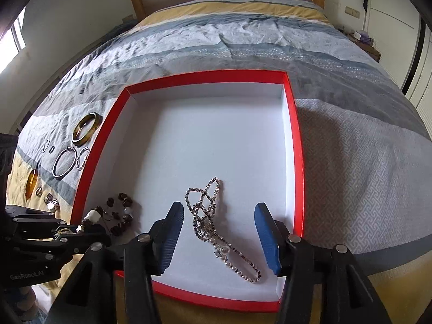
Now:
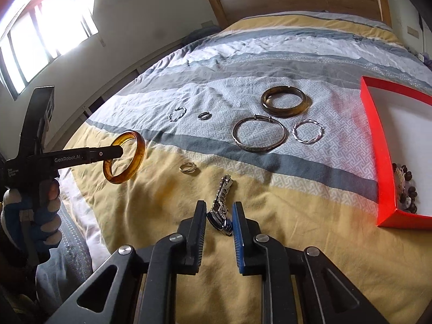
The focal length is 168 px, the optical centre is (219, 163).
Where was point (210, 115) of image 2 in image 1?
[54, 148]
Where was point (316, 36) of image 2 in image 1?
[205, 24]
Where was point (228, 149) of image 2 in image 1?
[49, 179]
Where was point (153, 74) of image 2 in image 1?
[59, 89]
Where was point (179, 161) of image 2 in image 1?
[37, 186]
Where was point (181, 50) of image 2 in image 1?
[89, 57]
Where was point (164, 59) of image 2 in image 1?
[73, 69]
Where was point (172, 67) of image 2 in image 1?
[71, 82]
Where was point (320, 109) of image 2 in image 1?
hidden
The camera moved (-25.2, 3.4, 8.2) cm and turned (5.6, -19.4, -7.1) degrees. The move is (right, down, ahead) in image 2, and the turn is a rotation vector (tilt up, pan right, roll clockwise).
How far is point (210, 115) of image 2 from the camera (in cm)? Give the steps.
Same point in image 1: (54, 148)
Lens distortion: too large to triangulate
Depth by eye ≈ 26.6 cm
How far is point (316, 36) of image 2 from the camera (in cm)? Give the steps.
Same point in image 1: (205, 24)
Lens distortion: too large to triangulate
Depth by eye ≈ 51.4 cm
